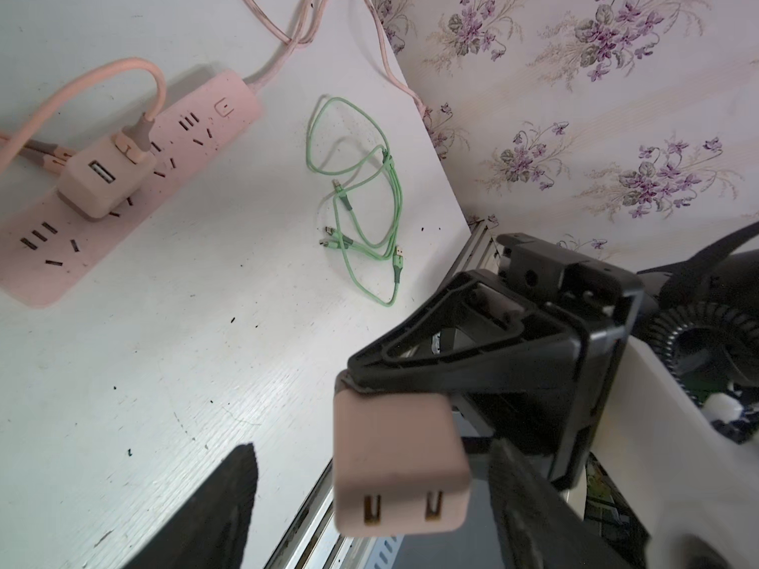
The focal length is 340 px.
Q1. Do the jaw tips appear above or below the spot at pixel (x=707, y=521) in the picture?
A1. In the picture, the jaw tips are above the spot at pixel (x=707, y=521).

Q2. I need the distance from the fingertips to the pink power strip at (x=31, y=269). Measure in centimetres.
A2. 22.0 centimetres away.

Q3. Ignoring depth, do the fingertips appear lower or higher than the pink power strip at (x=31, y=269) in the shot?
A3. In the shot, the fingertips appear lower than the pink power strip at (x=31, y=269).

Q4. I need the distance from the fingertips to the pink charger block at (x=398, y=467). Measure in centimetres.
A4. 1.1 centimetres away.

